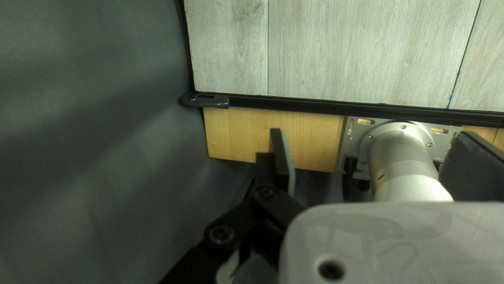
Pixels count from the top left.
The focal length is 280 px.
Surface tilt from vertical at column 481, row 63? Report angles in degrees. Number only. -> 90
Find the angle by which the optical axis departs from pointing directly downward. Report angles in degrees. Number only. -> 31
